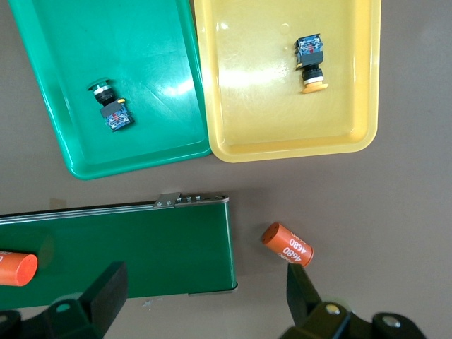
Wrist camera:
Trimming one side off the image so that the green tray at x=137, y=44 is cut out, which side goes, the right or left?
left
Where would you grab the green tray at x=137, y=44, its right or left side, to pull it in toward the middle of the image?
right
